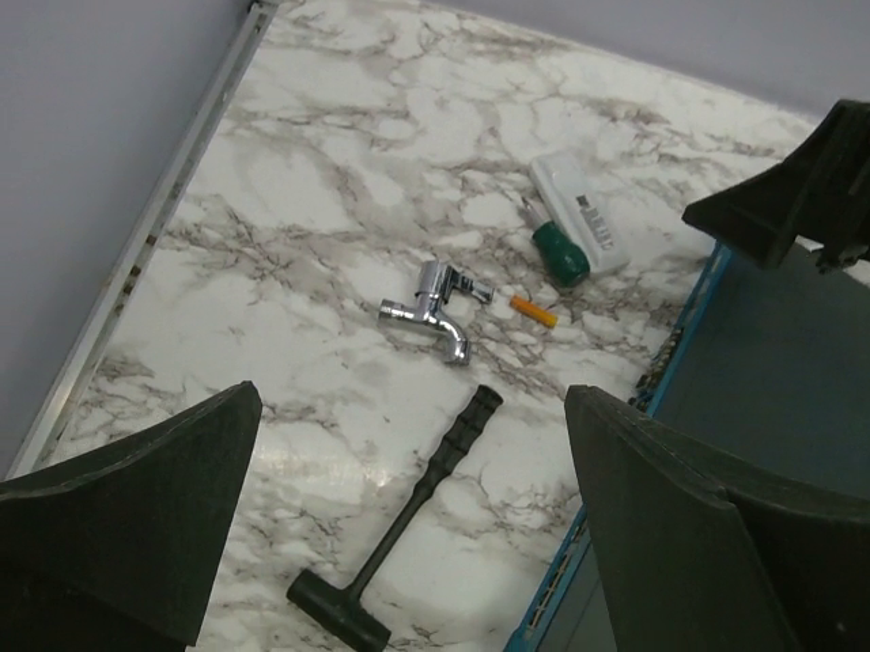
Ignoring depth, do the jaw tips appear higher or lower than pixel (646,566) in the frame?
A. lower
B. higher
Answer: B
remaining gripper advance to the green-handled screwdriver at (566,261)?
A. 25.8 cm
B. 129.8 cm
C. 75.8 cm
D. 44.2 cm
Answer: A
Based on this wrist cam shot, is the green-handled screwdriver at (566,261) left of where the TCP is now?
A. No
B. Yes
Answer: A
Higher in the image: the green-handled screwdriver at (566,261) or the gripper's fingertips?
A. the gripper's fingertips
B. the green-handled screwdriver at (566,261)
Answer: B
